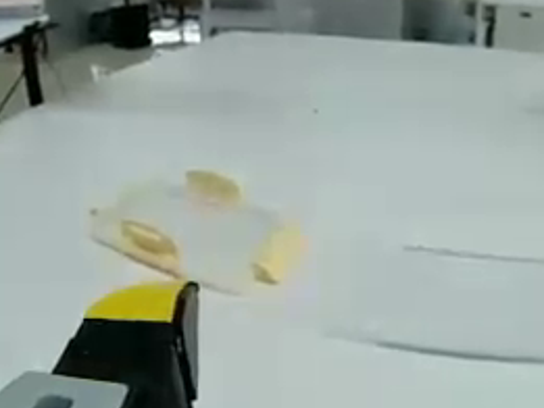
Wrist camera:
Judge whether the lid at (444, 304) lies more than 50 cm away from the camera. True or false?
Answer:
false
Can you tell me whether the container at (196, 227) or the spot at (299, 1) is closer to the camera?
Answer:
the container at (196, 227)
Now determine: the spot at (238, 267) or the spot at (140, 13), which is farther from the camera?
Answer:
the spot at (140, 13)
